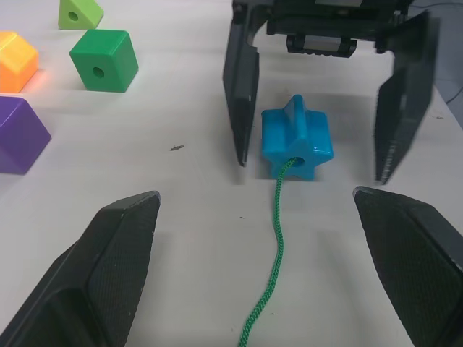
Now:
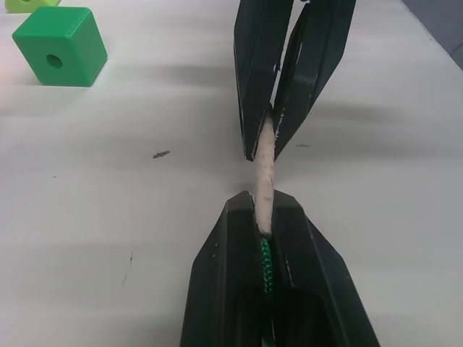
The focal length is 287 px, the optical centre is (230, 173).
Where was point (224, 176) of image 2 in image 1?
[224, 167]
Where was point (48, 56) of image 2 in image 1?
[94, 69]
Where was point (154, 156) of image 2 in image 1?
[171, 149]
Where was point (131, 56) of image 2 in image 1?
[157, 68]
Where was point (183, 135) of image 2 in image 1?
[195, 135]
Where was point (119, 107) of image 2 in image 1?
[146, 110]
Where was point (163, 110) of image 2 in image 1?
[181, 114]
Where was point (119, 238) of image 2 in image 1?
hidden
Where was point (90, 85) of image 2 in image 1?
[124, 91]
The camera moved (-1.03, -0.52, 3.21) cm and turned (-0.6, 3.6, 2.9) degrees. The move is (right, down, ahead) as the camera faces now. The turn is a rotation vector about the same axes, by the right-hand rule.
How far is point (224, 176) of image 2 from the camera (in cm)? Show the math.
Match in image 1: (224, 167)
Lens distortion: small
Without the rotation = (224, 167) rotated by (0.6, -3.6, -2.9) degrees = (206, 165)
Shift in x = 206 − 224 = -18 px
Pixels from centre = 206 − 230 = -24 px
Depth = (focal length × move right − pixels from centre × move ahead) / shift = (287 × (-1.03) − (-24) × 3.21) / (-18) = (-295.61 − (-77.04)) / (-18) = -218.57 / (-18) = 12.1 cm
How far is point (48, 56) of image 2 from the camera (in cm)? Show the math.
Match in image 1: (94, 69)
Lens distortion: small
Without the rotation = (94, 69) rotated by (0.6, -3.6, -2.9) degrees = (65, 70)
Shift in x = 65 − 48 = 17 px
Pixels from centre = 65 − 230 = -165 px
Depth = (focal length × move right − pixels from centre × move ahead) / shift = (287 × (-1.03) − (-165) × 3.21) / 17 = (-295.61 − (-529.65)) / 17 = 234.04 / 17 = 13.8 cm
